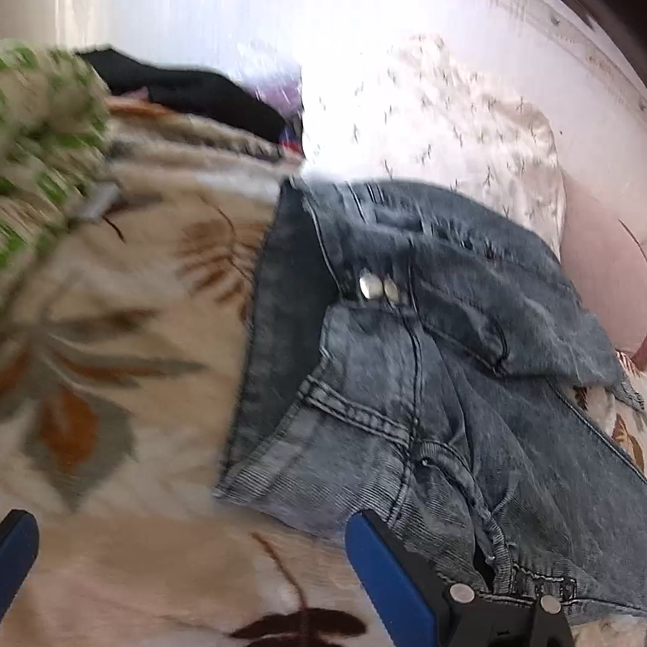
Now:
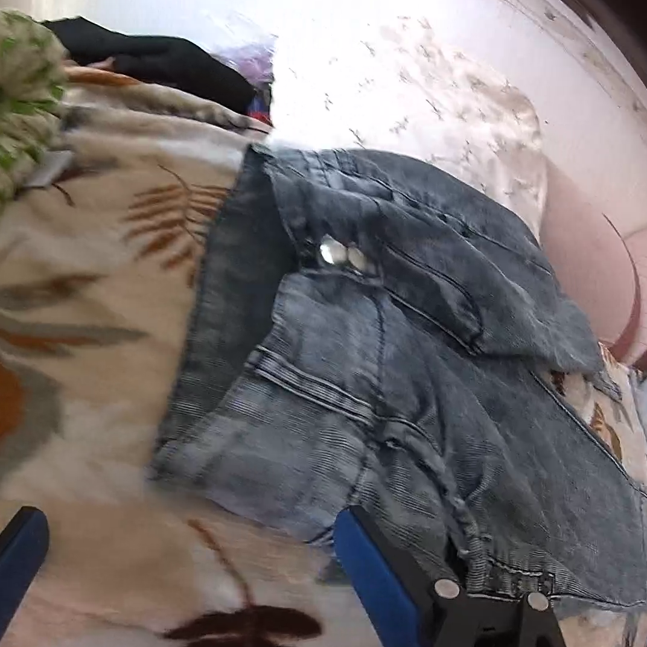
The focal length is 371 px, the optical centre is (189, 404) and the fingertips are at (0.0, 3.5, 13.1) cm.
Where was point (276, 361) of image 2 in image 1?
[324, 390]
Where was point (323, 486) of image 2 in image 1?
[368, 501]
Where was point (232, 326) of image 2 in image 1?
[281, 358]
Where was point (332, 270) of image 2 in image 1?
[370, 304]
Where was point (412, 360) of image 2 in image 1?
[443, 385]
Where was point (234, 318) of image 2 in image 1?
[282, 350]
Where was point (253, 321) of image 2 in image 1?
[300, 352]
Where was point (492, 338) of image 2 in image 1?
[516, 360]
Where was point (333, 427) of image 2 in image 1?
[376, 449]
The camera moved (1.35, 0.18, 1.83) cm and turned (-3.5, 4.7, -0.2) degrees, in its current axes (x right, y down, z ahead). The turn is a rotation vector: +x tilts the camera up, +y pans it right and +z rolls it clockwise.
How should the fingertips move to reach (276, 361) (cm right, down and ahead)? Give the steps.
Same point in image 1: (324, 390)
Lens distortion: too large to triangulate
Estimated depth ≈ 16.0 cm
Right of the camera = (x - centre x) * depth / focal length = (276 - 189) * 16.0 / 371 = 3.8 cm
Down from the camera = (y - centre y) * depth / focal length = (361 - 404) * 16.0 / 371 = -1.9 cm
Offset = (right, down, depth) - fingertips = (3.8, -1.9, 16.0) - (0.0, 3.5, 13.1) = (3.8, -5.4, 2.9) cm
Would closing now pinch that exact spot? no
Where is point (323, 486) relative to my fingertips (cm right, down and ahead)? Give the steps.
Same point in image 1: (368, 501)
Lens distortion: too large to triangulate
Estimated depth ≈ 12.2 cm
Right of the camera ≈ 4.7 cm
Down from the camera ≈ 2.9 cm
Offset = (right, down, depth) - fingertips = (4.7, 2.9, 12.2) - (0.0, 3.5, 13.1) = (4.7, -0.6, -0.9) cm
Would closing now pinch that exact spot? maybe
